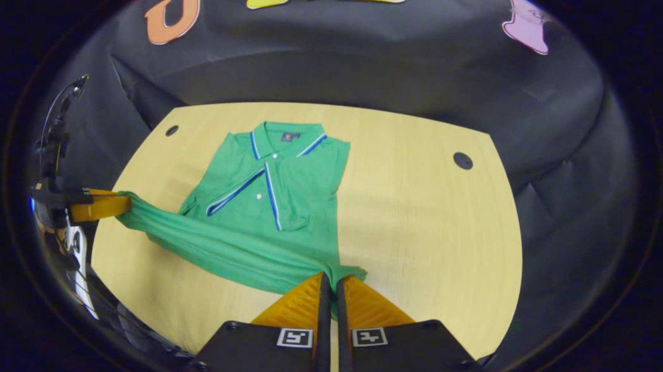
How far away from the viewer does the surface at column 405, row 78 sit, in cm? 40.5
Distance of the surface at column 352, row 282 from the lens, in cm? 13.0
Depth to the surface at column 460, row 207, please. Answer in cm. 34.3
What distance is there between the surface at column 172, row 180 and the surface at column 352, row 282, in cm? 47.4
Okay, the surface at column 172, row 180 versus the surface at column 433, row 138: which one's closer to the camera? surface at column 172, row 180
Let me check the distance from the surface at column 405, row 78 to the surface at column 250, row 130. Answer in cm. 41.6
What's the distance from my viewpoint to the surface at column 474, row 107, in cm? 41.4
